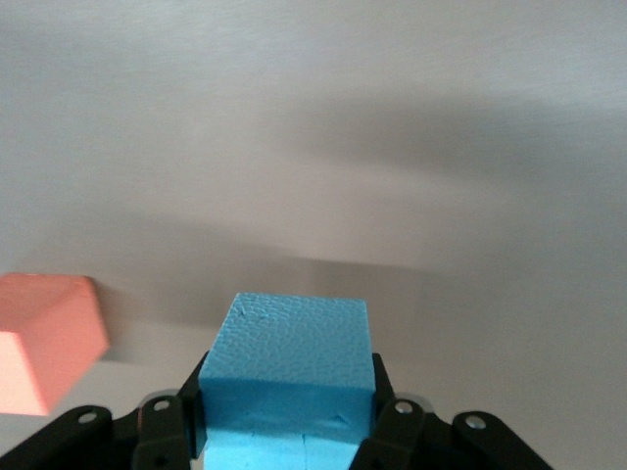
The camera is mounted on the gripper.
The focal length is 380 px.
Prompt: distance camera pixel (21, 203)
Report lengths in centimeters. Leave out the unit.
Response: 23.0

Prompt: distance camera the light blue block at pixel (289, 367)
Report lengths in centimeters. Leave out the unit.
Response: 12.9

Prompt: distance camera pixel (54, 268)
Report lengths in centimeters. Leave out the unit.
Response: 24.8

Prompt: distance camera pixel (83, 454)
Report lengths in centimeters. Leave out the unit.
Response: 9.8

Prompt: distance camera pixel (538, 148)
Report lengths in centimeters. Leave out the unit.
Response: 19.9

Prompt: distance camera pixel (292, 124)
Report lengths in centimeters. Leave out the unit.
Response: 20.3

Prompt: So how far away from us is pixel (222, 36) in this picture? Report lengths in centimeters. Leave out the unit.
Response: 18.8

Prompt: Give me the range from the camera to pixel (354, 415). Report lengths in centimeters. Leave out the unit.
Response: 12.4

